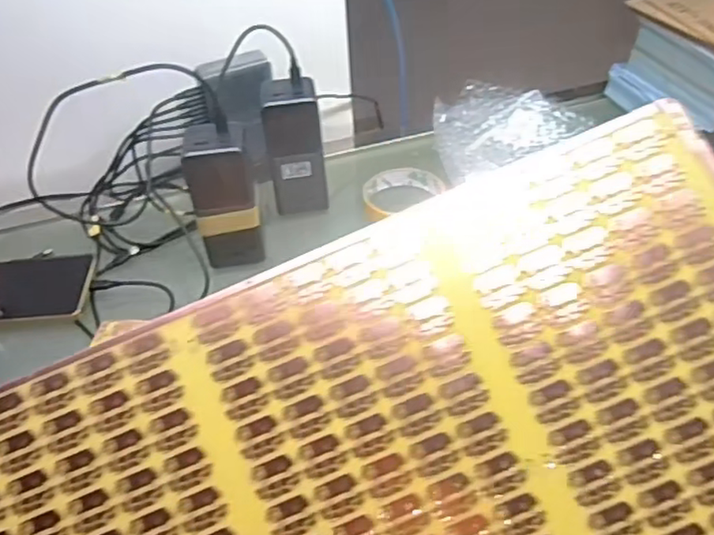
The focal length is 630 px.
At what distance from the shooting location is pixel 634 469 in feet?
0.810

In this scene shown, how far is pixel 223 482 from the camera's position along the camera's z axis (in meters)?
0.256

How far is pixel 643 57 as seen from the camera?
0.710 meters

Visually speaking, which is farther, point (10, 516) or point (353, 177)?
point (353, 177)

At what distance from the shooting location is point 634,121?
0.897 feet

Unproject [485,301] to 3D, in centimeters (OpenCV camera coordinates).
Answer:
(5.4, 1.4, 26.4)

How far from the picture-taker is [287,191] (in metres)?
0.618

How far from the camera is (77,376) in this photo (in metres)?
0.264

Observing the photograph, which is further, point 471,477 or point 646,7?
point 646,7

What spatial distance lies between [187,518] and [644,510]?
0.590 ft

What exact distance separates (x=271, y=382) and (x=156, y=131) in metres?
0.408

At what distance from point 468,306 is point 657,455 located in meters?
0.093

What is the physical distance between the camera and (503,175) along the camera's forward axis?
0.275m

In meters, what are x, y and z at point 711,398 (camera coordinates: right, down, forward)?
(0.140, 0.052, 0.249)

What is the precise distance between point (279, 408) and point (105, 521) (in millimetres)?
83

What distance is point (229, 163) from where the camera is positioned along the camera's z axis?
0.527 meters

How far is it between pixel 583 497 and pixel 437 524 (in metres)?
0.058

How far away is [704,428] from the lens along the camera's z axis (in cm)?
24.8

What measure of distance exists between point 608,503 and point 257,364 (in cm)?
15.0

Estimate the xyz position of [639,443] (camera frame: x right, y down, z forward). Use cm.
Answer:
(11.2, 7.0, 24.9)
